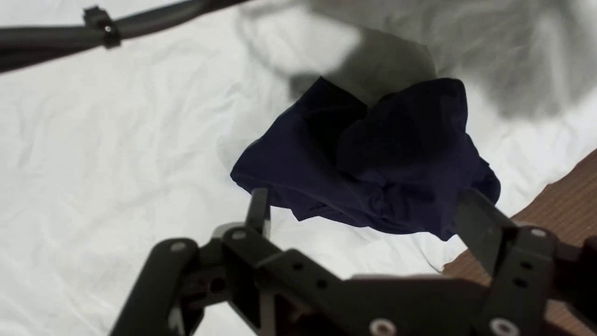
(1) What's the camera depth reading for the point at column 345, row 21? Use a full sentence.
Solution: The point at column 345, row 21 sits 38.8 centimeters from the camera.
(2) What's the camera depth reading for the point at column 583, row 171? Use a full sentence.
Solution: The point at column 583, row 171 sits 44.2 centimeters from the camera.
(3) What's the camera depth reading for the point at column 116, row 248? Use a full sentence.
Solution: The point at column 116, row 248 sits 51.9 centimeters from the camera.
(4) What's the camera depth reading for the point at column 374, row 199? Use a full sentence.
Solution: The point at column 374, row 199 sits 35.9 centimeters from the camera.
